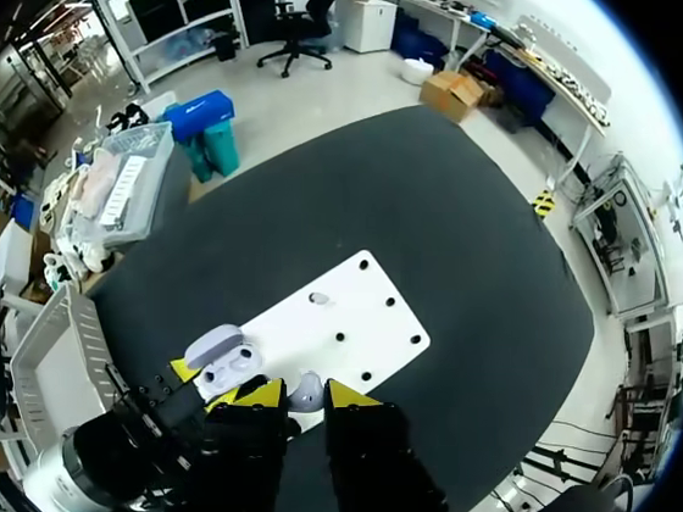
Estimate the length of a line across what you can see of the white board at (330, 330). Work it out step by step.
Real span ≈ 15.9 cm
Endpoints: (303, 288), (369, 391)
Apparent span = sqrt((369 - 303)^2 + (391 - 288)^2) = 122 px
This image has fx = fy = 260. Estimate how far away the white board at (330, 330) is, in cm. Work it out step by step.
Distance = focal length * real span / apparent span = 260 * 15.9 / 122 = 33.9 cm
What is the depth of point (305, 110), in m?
1.475
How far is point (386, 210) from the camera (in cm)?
37.3
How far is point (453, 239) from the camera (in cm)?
35.5
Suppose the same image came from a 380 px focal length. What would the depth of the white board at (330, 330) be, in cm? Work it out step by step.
Distance = focal length * real span / apparent span = 380 * 15.9 / 122 = 49.5 cm
